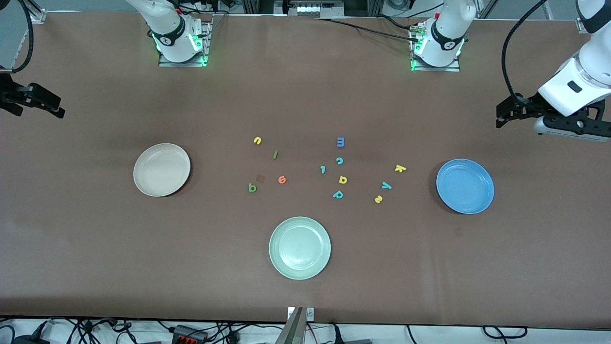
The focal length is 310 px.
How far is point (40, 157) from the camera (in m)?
1.136
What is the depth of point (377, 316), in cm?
96.4
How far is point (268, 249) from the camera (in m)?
1.013
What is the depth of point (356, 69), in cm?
125.9
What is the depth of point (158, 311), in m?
0.965
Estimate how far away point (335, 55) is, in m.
1.263
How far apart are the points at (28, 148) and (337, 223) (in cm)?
116.2
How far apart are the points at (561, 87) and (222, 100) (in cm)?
103.8
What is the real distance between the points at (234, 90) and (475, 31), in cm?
104.1
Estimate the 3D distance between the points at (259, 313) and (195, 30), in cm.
111.3
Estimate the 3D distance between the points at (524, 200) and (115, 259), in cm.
139.8
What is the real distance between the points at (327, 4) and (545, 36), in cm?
140.7
